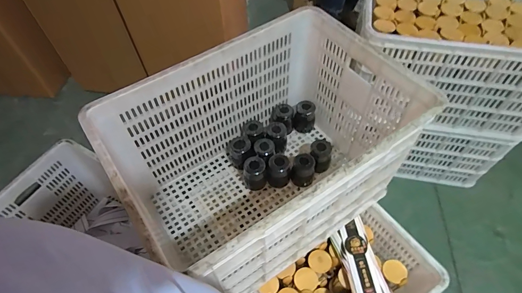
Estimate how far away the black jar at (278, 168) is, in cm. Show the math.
Opposite edges: (278, 153), (278, 188)
True size ≈ 9.9 cm
Size in pixels = 188 − 153 = 35 px
Focal length ≈ 310 px
Distance from the camera = focal length × true size ÷ size in pixels = 310 × 9.9 ÷ 35 = 87.7 cm
